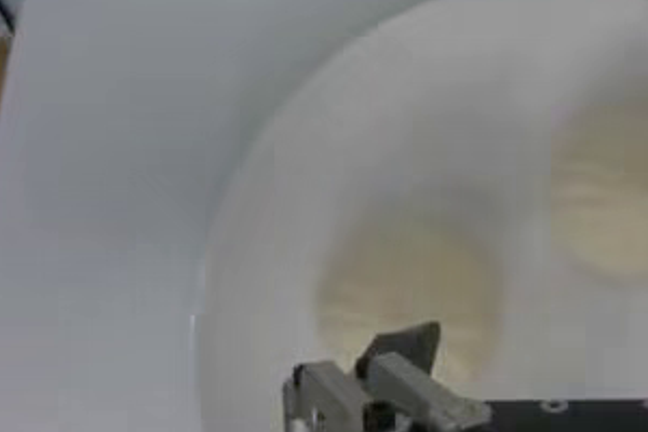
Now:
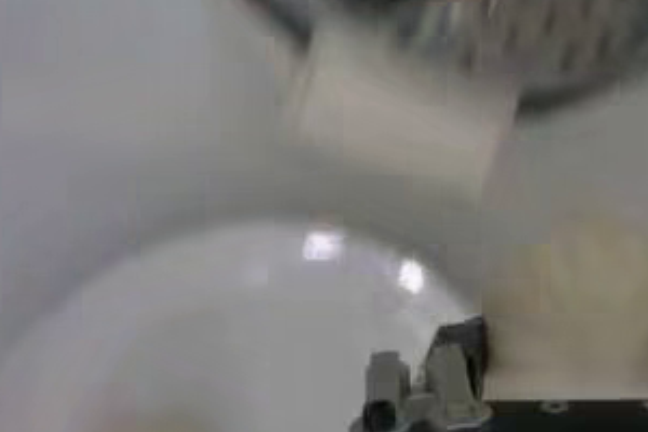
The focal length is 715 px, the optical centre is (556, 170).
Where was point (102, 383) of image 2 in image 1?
[370, 175]
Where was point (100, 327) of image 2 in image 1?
[371, 101]
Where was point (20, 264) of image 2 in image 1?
[275, 20]
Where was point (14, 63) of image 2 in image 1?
out of view
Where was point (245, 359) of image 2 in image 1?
[532, 166]
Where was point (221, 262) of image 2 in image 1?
[515, 31]
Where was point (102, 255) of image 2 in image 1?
[367, 18]
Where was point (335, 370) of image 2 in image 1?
[638, 192]
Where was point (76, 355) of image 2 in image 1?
[343, 134]
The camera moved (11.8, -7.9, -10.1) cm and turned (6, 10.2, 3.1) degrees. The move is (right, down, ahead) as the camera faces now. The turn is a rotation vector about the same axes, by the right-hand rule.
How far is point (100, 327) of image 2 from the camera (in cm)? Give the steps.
Same point in image 1: (371, 101)
Lens distortion: small
With the camera's turn undone = (371, 101) rotated by (-6, -10.2, -3.1) degrees = (226, 189)
Shift in y = 189 - 327 = -138 px
Pixels from centre = 189 - 170 = 19 px
Depth = (focal length * move down - pixels from centre * move ahead) / shift = (715 * (-7.9) - 19 * (-10.1)) / (-138) = (-5648.5 - (-191.9)) / (-138) = -5456.6 / (-138) = 39.5 cm
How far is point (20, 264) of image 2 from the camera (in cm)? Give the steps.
Same point in image 1: (275, 20)
Lens distortion: too large to triangulate
Depth by eye ≈ 39.3 cm
